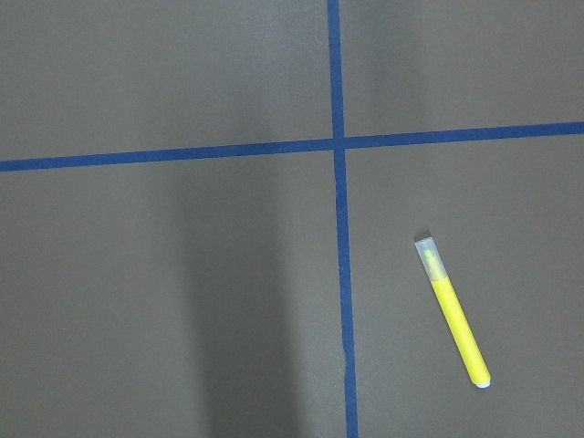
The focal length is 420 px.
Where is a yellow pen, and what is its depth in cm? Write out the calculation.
Position in the image: (454, 312)
Edges: (422, 237), (484, 387)
Size in pixels = sqrt((484 - 422)**2 + (387 - 237)**2) = 162 px
Actual size ~ 13.8 cm
Depth = focal length * actual size / size in pixels = 420 * 13.8 / 162 = 35.8 cm
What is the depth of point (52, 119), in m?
0.393
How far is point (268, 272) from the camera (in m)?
0.379
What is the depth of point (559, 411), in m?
0.361
